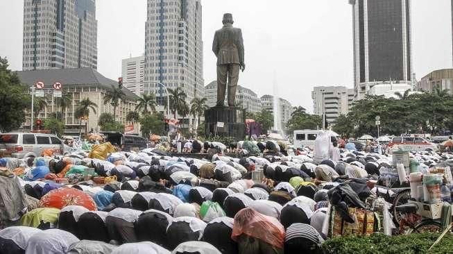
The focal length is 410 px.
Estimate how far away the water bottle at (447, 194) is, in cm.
628.5
